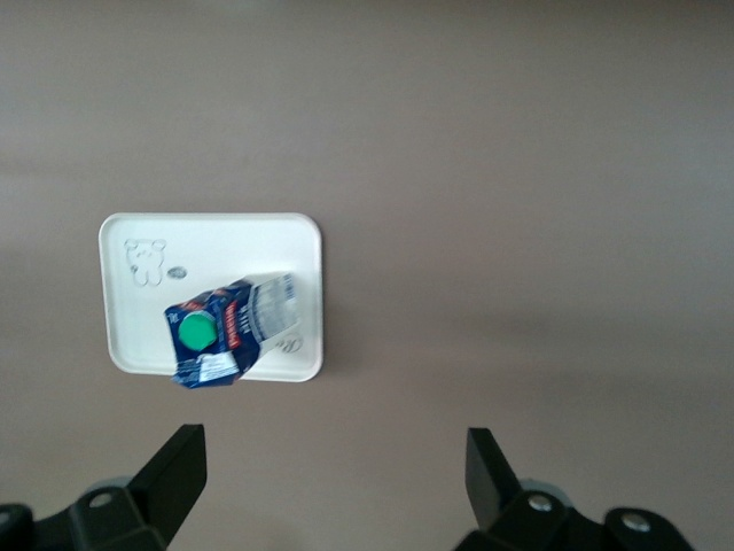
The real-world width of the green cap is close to 1.4 in.
